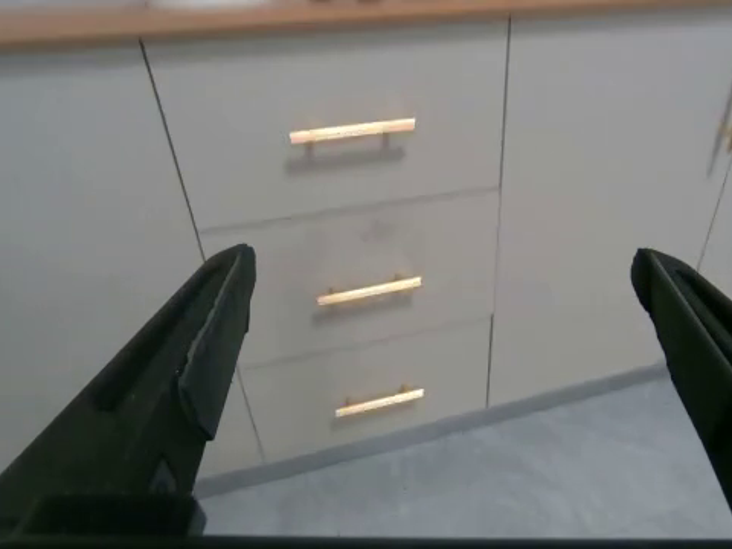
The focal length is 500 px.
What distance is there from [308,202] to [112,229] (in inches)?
8.86

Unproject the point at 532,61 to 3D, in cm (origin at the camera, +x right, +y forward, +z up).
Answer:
(21.0, 60.7, 26.8)

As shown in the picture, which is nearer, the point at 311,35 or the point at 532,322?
the point at 311,35

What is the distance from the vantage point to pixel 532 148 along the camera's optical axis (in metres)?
0.671

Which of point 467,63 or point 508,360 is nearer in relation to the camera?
point 467,63

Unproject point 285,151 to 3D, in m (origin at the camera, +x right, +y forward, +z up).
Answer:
(-0.093, 0.594, 0.144)

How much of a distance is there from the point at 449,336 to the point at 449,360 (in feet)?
0.181

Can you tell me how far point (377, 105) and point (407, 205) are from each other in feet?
0.457

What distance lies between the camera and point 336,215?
2.144 feet

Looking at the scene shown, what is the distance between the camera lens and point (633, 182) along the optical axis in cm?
74.3

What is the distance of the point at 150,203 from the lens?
58.9 centimetres

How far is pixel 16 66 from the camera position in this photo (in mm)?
493

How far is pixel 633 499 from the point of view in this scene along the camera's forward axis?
2.671 feet

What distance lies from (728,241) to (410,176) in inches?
26.33

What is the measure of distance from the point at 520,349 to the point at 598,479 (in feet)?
0.862

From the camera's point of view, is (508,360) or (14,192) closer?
(14,192)

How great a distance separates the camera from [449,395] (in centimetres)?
90.4

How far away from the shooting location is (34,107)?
51.4cm

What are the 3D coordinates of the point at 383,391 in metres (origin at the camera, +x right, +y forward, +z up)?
(0.031, 0.845, -0.197)

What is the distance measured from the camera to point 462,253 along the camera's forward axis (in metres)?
0.733

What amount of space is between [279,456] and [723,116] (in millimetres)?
918
